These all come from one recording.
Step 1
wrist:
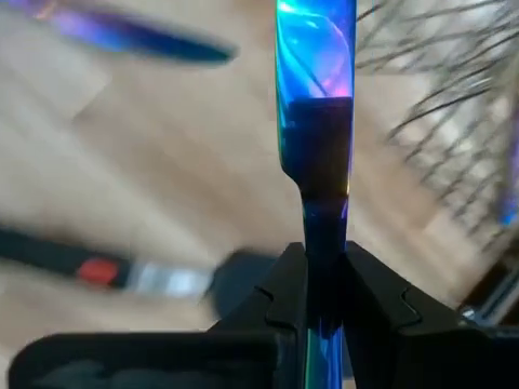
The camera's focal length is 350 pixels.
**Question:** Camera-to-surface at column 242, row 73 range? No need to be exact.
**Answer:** 0.25 meters

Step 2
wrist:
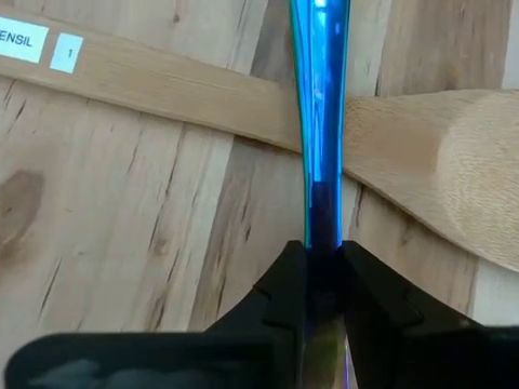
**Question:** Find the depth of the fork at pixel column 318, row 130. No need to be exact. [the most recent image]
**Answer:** 0.10 meters

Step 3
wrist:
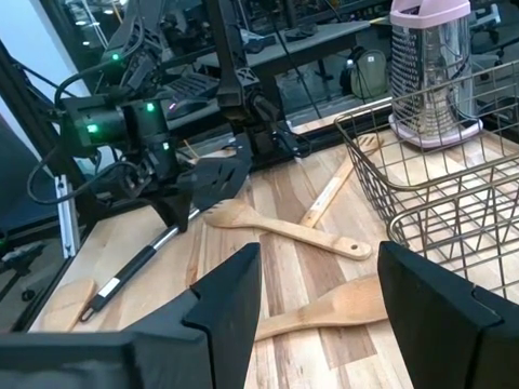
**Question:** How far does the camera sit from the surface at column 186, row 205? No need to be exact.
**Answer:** 0.54 meters

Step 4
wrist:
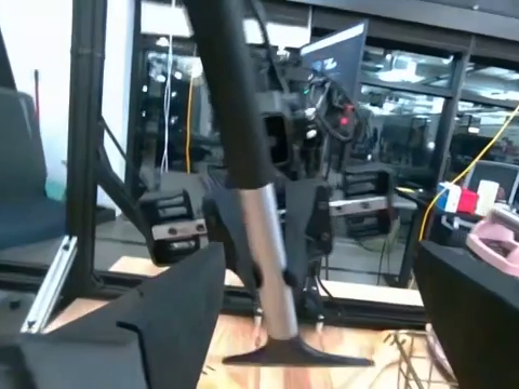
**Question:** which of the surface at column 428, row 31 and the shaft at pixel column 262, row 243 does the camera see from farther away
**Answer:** the surface at column 428, row 31

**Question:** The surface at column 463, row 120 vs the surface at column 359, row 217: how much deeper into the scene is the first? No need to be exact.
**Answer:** 3.07 meters

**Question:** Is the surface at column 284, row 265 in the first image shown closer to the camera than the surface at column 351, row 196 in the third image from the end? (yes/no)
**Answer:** yes

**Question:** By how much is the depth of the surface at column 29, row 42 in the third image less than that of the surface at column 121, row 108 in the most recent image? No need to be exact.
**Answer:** 0.68 meters

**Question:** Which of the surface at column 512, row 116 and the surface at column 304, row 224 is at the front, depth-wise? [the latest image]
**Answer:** the surface at column 304, row 224

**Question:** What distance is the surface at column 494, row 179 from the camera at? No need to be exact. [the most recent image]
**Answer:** 2.68 meters

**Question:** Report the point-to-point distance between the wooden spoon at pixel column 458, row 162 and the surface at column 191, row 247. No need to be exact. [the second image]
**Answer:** 0.09 meters

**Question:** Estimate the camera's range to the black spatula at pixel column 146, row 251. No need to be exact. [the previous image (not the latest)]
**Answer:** 0.52 meters

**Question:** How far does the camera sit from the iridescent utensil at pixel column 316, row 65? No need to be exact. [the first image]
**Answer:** 0.08 meters

